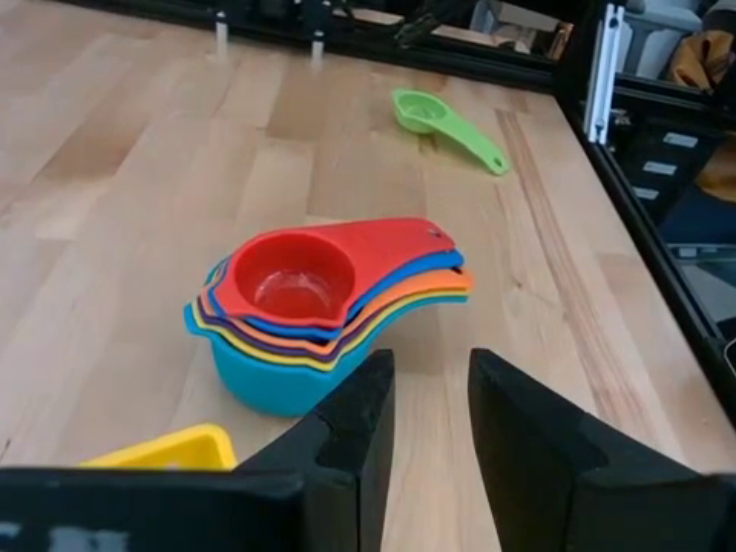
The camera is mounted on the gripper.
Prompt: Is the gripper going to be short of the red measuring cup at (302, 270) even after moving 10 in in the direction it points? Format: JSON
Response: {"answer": false}

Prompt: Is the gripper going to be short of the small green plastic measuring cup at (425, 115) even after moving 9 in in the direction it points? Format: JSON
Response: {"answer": true}

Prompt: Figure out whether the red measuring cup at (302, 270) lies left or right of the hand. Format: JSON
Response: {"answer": "left"}

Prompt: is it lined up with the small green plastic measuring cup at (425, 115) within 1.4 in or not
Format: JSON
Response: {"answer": false}

